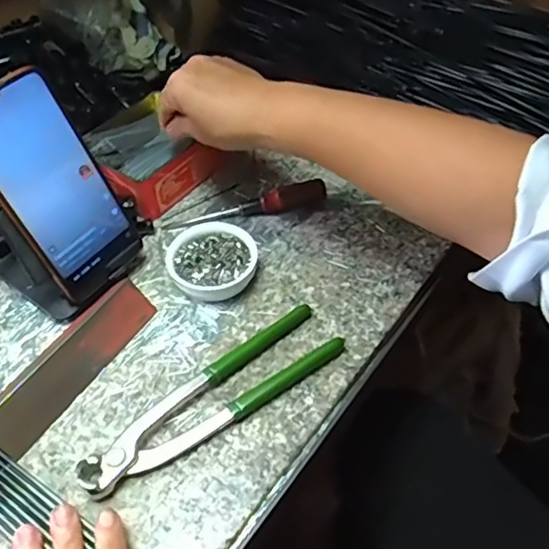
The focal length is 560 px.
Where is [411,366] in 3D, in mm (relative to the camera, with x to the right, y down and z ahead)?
(213, 141, 893)

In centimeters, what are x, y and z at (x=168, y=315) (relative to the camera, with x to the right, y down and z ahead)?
(-8.6, 3.3, 45.3)

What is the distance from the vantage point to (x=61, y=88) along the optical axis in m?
0.637

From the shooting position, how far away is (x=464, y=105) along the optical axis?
585 mm

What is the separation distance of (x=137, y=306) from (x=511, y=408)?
70.6cm

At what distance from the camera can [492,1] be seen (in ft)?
2.057

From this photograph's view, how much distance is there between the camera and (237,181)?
1.872ft

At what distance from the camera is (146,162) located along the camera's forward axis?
20.74 inches

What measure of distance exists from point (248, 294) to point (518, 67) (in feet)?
1.247

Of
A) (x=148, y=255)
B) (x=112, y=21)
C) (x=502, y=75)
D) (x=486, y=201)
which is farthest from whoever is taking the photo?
(x=112, y=21)

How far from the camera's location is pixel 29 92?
386 mm

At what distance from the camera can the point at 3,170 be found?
38.4cm

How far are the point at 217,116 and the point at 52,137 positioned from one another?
123 mm

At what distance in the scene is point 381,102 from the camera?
1.280 ft

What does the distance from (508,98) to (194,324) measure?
398 mm

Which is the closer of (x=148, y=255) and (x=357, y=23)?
(x=148, y=255)

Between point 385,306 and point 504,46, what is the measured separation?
34.4cm

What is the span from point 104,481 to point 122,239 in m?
0.191

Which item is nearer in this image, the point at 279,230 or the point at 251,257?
the point at 251,257

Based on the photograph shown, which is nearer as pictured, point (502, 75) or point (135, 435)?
point (135, 435)

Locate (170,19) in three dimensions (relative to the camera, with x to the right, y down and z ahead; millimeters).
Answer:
(-137, -334, 712)

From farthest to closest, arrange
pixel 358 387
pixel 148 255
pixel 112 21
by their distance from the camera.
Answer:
pixel 112 21
pixel 148 255
pixel 358 387

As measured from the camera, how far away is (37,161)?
15.79 inches
